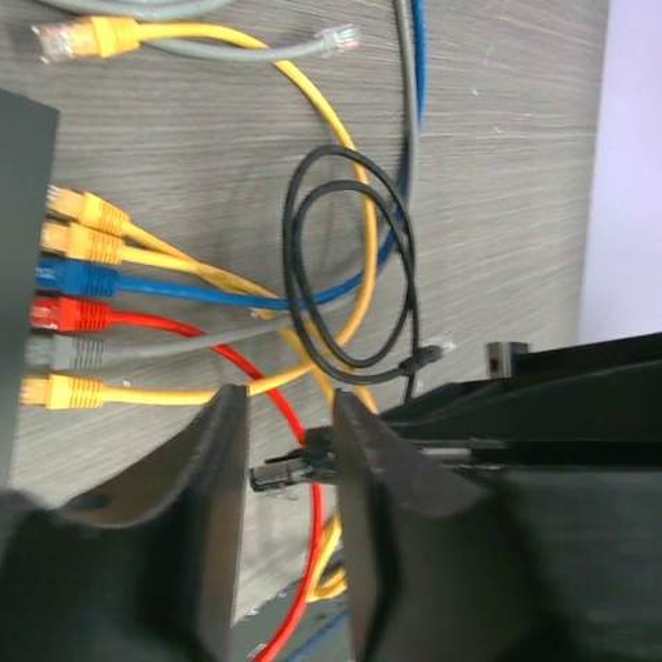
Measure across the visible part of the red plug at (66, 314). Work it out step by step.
Physical span ≈ 3.1 cm
Opposite edges: (31, 314), (112, 314)
Span in pixels = 112 - 31 = 81 px
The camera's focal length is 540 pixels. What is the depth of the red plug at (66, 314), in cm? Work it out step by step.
Depth = focal length · physical span / span in pixels = 540 · 3.1 / 81 = 20.7 cm
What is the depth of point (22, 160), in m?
0.181
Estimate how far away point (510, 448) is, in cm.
16.6
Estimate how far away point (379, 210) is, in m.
0.356
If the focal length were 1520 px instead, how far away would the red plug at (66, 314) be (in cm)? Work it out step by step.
Depth = focal length · physical span / span in pixels = 1520 · 3.1 / 81 = 58.2 cm
